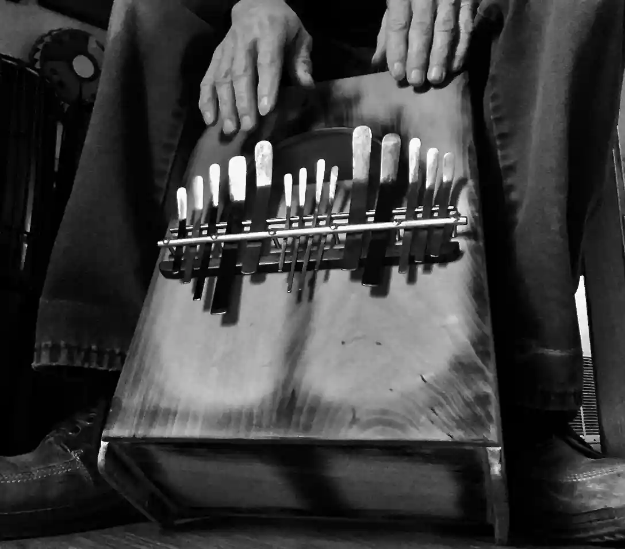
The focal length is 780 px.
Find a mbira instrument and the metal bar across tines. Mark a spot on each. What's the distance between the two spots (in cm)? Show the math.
Mbira instrument: pixel (318, 327), depth ≈ 73.4 cm
Metal bar across tines: pixel (318, 230), depth ≈ 75.5 cm
Offset in the image plane ≈ 9.2 cm
Depth offset = 75.5 − 73.4 = 2.1 cm
Distance = √(offset in the image plane² + depth offset²) = √(9.2² + 2.1²) = 9.4 cm
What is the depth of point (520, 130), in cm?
80.8
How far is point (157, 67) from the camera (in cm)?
94.8
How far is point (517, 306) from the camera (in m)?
0.765
